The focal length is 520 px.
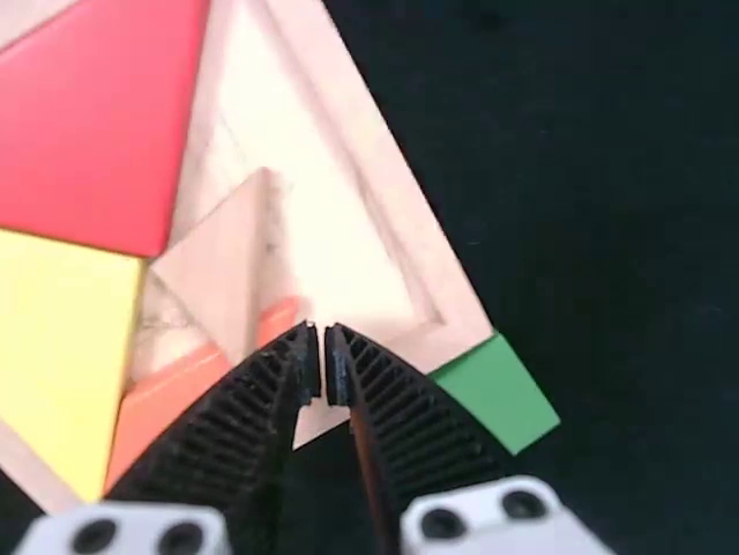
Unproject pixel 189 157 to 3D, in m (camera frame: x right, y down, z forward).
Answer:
(-0.041, -0.026, 0.123)

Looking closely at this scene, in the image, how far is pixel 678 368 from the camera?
0.17 metres

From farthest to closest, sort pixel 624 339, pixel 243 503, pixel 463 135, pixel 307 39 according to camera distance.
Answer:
1. pixel 624 339
2. pixel 463 135
3. pixel 307 39
4. pixel 243 503

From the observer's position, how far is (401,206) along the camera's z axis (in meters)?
0.13

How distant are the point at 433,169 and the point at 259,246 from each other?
0.05 meters

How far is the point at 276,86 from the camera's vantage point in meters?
0.12

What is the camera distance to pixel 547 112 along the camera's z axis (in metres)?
0.14

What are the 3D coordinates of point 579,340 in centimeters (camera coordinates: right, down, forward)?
(6.7, 2.2, 16.3)

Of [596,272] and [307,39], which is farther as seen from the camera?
[596,272]

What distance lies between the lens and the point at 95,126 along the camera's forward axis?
4.41 inches

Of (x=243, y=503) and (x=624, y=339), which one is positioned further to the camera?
(x=624, y=339)

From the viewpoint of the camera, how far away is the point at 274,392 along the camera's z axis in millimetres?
106

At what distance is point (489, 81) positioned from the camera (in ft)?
0.45

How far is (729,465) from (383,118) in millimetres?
176

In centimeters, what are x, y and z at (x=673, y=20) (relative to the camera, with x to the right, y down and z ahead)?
(8.4, -6.7, 14.1)

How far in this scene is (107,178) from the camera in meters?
0.12

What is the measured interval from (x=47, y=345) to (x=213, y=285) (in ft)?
0.13

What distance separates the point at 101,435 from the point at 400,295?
0.08 metres

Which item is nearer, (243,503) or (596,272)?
(243,503)

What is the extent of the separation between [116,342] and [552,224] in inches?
4.73

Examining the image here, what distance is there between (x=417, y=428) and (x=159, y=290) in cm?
7.4

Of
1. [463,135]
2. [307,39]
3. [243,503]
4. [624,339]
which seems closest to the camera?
[243,503]

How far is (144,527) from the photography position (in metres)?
0.07
